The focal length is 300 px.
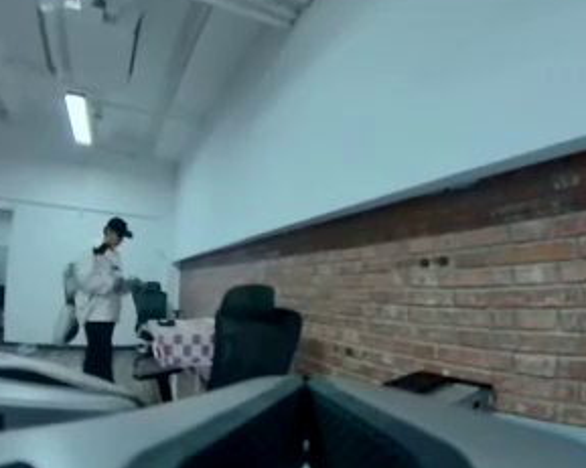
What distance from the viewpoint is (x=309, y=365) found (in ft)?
4.610

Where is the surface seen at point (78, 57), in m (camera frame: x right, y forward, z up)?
(-1.651, 1.859, 1.323)

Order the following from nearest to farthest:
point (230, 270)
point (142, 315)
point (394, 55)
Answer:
point (394, 55) < point (230, 270) < point (142, 315)

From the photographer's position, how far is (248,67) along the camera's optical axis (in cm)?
227.9

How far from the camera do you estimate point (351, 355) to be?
3.835ft

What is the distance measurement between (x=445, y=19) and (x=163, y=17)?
2355 mm

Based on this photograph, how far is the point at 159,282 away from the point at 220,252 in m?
1.960

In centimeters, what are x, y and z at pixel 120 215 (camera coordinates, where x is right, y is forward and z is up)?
(-247.7, 407.0, 25.4)

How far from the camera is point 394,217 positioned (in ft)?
3.472

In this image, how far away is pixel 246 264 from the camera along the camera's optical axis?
219.8 centimetres

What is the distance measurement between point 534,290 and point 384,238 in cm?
55.1

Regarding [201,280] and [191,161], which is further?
[191,161]

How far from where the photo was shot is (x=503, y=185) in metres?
0.718

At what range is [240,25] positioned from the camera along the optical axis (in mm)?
2098

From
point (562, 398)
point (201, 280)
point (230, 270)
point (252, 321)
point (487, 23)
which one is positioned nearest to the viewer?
point (562, 398)

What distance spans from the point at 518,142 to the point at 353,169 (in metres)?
0.579

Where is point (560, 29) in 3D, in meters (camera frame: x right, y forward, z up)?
(0.613, 0.469, 0.477)

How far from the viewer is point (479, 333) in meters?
0.737

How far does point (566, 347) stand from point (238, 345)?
4.104 feet

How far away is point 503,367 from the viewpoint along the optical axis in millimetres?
660

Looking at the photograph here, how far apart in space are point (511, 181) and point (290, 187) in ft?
3.193

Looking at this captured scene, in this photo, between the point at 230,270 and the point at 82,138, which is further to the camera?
the point at 82,138

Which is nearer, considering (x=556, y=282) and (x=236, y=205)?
(x=556, y=282)
